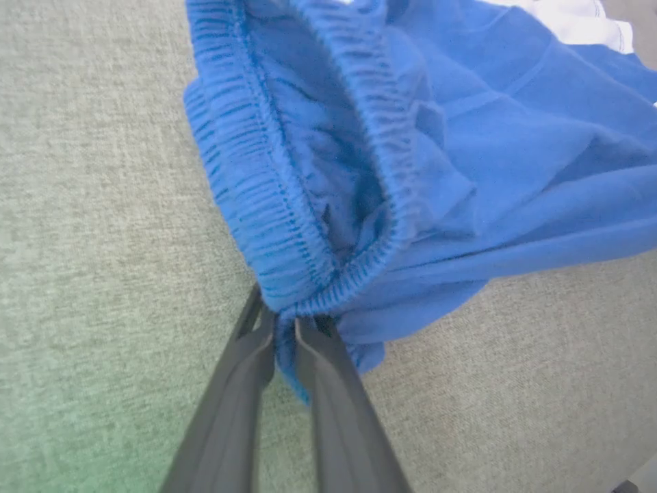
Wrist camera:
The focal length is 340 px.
Q1. Nearer to camera: the point at (474,350), or the point at (122,368)?
Options: the point at (122,368) | the point at (474,350)
A1. the point at (122,368)

Q2. What's the distance from my viewpoint to the point at (68,180)?
Options: 88 mm | 144 mm
A2. 88 mm

Q3. Between the point at (540,109) and the point at (551,318), what's the distance?
Options: 91 mm | 36 mm | 57 mm
A3. 91 mm

Q4. whats closer to the camera the point at (551,318) or the point at (513,187)
Options: the point at (551,318) | the point at (513,187)
A4. the point at (513,187)

Q5. What's the camera depth reading for the point at (443,348)?
Options: 130 mm | 261 mm | 65 mm | 32 mm
A5. 130 mm

Q6. From this vantage point, how far off is the point at (540,109)?
Options: 83 mm | 45 mm | 152 mm
A6. 152 mm

